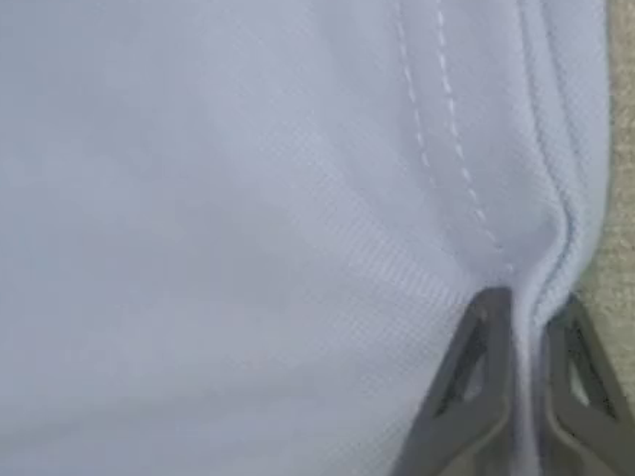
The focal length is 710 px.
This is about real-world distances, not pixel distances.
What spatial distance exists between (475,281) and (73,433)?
7.1cm

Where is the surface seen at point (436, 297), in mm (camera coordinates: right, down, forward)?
(17, 8, 100)

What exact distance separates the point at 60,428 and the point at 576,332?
8.5 centimetres

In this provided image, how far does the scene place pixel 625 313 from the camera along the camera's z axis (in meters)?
0.090

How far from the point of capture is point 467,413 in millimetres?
76

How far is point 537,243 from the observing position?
0.093 metres

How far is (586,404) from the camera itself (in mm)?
74

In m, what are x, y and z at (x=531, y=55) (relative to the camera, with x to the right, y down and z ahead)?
(0.029, -0.025, 0.093)

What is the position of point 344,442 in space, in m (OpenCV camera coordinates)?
(0.004, 0.030, 0.106)

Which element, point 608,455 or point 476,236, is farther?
point 476,236

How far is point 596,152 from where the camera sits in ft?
0.299

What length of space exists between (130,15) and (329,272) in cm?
5.3

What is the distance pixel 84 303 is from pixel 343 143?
50 mm

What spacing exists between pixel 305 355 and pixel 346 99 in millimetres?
38

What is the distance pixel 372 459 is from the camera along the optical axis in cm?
10.4

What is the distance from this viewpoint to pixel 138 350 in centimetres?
12.1

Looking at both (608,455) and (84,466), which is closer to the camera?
(608,455)

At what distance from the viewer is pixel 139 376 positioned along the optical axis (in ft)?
0.397

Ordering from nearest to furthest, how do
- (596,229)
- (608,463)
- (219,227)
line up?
(608,463) → (596,229) → (219,227)

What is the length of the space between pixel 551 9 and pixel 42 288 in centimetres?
9.1

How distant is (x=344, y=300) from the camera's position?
10.6 centimetres

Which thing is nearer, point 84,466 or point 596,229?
point 596,229

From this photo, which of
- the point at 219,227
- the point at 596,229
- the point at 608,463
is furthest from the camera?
the point at 219,227
